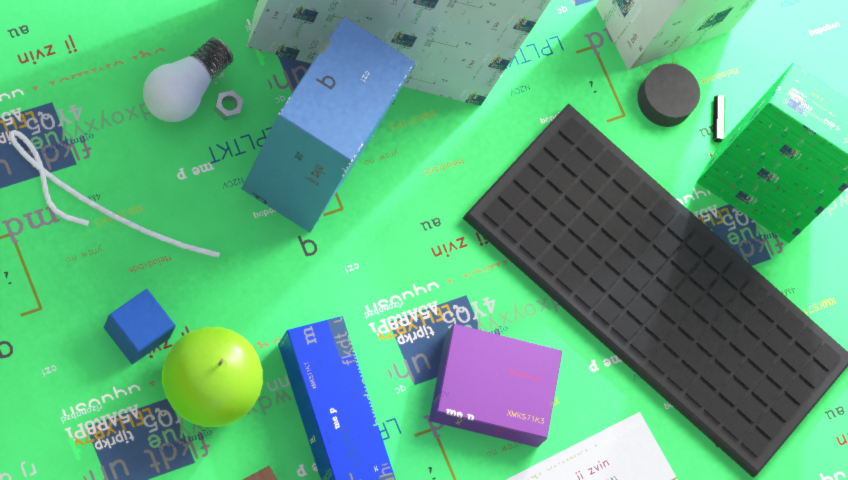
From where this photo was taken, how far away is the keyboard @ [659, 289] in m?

Approximately 2.37 m.

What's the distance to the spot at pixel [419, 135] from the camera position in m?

Estimated at 2.39 m.

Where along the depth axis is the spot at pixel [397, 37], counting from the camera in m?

The depth is 2.31 m.

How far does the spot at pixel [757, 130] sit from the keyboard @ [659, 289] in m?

I get 0.15 m.

